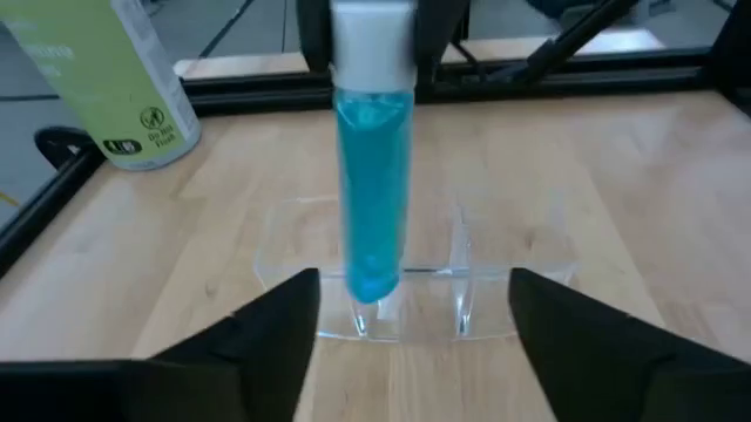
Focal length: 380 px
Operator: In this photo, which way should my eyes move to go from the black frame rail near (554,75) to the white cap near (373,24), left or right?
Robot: left
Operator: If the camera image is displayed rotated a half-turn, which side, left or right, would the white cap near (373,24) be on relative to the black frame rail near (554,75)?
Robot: right
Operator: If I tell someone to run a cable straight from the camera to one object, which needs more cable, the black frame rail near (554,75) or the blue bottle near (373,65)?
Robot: the black frame rail
